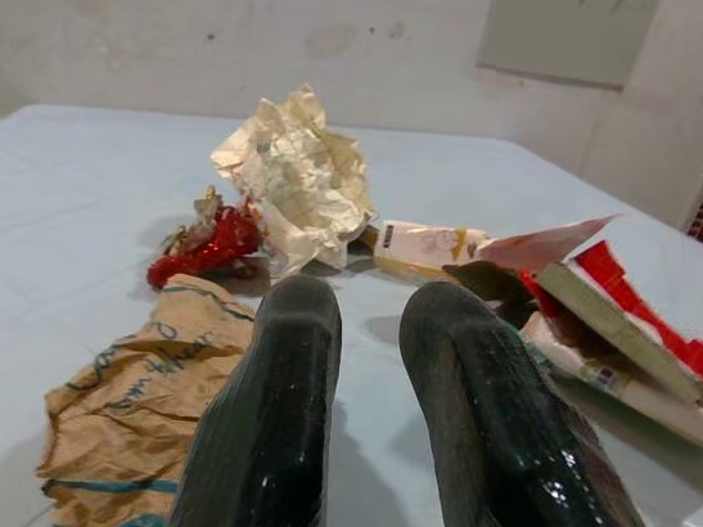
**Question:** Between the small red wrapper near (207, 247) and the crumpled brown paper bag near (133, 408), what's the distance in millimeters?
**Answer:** 146 mm.

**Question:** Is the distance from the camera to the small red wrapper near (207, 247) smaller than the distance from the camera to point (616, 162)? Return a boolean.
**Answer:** True

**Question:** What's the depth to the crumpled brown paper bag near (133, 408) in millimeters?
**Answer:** 172 mm.

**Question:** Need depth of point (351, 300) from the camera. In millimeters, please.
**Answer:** 338 mm.

